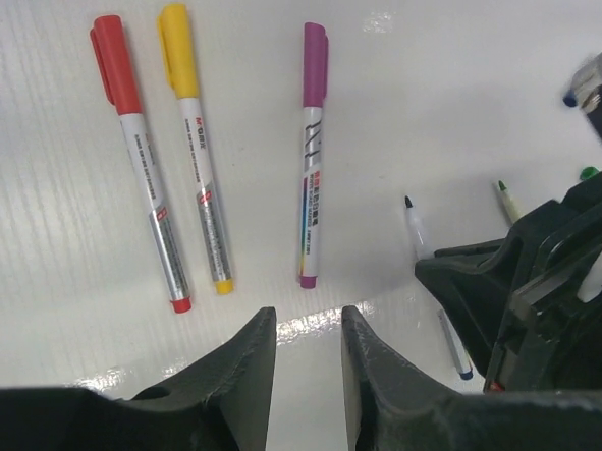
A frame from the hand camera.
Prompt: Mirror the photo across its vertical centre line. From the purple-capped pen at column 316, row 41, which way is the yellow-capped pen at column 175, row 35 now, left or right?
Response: right

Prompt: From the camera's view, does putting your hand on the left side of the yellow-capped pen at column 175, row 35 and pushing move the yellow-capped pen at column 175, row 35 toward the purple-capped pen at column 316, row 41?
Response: yes

